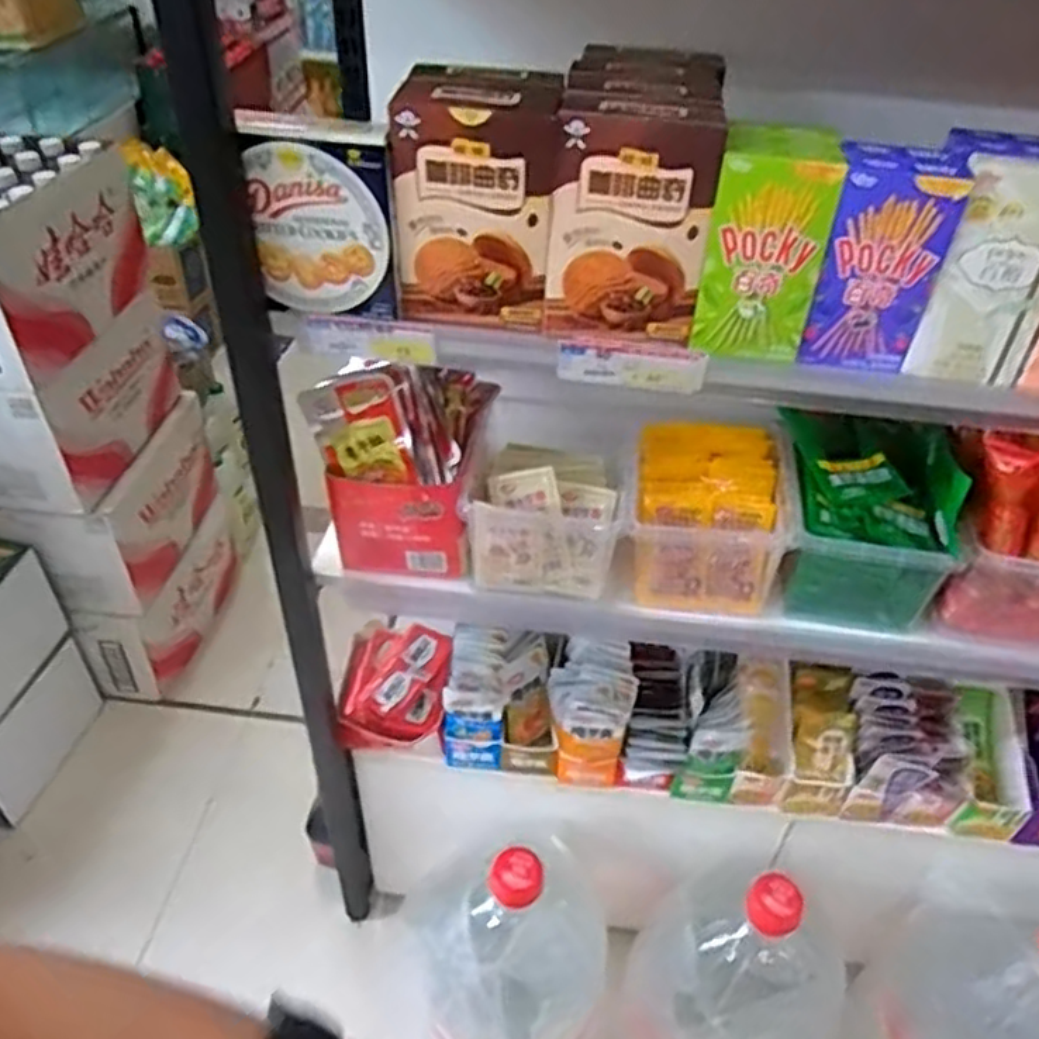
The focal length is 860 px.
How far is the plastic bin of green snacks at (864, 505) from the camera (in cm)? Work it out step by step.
Edge pixels: (875, 418), (875, 628)
True size ≈ 21.1 cm
Size in pixels = 628 - 418 = 210 px
Depth = focal length × true size / size in pixels = 860 × 21.1 / 210 = 86.4 cm
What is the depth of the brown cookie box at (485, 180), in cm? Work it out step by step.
Edge pixels: (475, 65), (475, 324)
True size ≈ 19.6 cm
Size in pixels = 324 - 65 = 259 px
Depth = focal length × true size / size in pixels = 860 × 19.6 / 259 = 65.1 cm
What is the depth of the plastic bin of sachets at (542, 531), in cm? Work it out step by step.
Edge pixels: (542, 448), (542, 594)
True size ≈ 15.2 cm
Size in pixels = 594 - 448 = 146 px
Depth = focal length × true size / size in pixels = 860 × 15.2 / 146 = 89.5 cm
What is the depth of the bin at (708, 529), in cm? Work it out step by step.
Edge pixels: (708, 421), (708, 612)
True size ≈ 19.9 cm
Size in pixels = 612 - 421 = 191 px
Depth = focal length × true size / size in pixels = 860 × 19.9 / 191 = 89.6 cm
